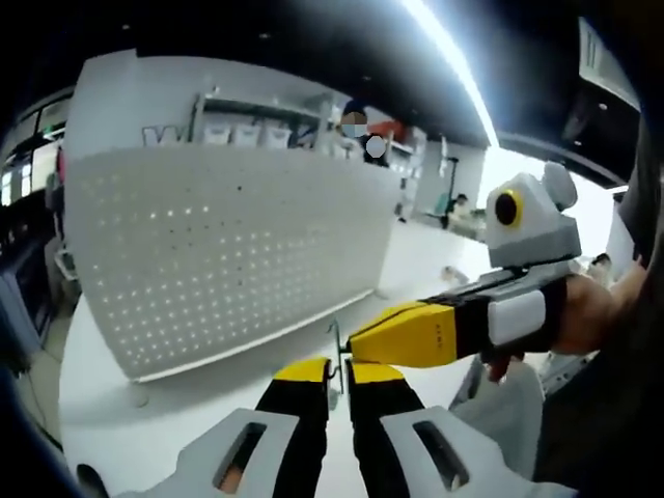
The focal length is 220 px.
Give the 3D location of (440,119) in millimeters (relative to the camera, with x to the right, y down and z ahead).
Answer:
(2214, -2824, 3633)

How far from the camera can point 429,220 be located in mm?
2198

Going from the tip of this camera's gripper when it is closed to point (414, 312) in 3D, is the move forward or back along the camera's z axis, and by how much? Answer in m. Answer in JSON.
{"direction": "back", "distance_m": 0.036}

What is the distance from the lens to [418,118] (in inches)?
149.98

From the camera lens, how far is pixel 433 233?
64.19 inches

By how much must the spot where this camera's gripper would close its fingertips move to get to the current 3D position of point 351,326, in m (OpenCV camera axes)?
(0.041, 0.125, 0.391)

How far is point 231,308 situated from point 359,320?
1.048 feet

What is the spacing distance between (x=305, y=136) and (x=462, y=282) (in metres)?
2.994

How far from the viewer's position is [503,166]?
146.92 inches

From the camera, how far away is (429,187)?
4864 millimetres

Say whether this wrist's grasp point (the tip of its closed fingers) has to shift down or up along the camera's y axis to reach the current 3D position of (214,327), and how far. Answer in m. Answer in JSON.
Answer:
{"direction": "down", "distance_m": 0.077}

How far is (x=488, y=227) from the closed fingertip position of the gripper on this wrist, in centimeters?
14.1

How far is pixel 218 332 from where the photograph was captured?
0.336 metres

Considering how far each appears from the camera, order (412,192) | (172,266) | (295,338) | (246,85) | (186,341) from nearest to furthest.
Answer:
(172,266) < (186,341) < (295,338) < (246,85) < (412,192)

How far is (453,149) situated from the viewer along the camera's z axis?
4435 millimetres

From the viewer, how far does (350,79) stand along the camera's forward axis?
2640mm

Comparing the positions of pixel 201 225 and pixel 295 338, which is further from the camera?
pixel 295 338

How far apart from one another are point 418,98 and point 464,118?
1186 mm

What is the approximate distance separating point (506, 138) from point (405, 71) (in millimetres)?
2941

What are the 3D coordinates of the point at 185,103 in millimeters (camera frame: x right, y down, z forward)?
(-1718, -1726, 1632)

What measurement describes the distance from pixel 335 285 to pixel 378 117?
165.37 inches

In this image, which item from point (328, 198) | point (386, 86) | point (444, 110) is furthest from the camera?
point (444, 110)

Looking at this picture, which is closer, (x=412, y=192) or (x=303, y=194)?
(x=303, y=194)

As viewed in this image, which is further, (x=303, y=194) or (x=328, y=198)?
(x=328, y=198)

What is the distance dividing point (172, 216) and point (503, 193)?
1.139ft

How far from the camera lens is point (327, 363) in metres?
0.096

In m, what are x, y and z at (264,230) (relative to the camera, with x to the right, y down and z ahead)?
(-0.115, -0.037, 0.344)
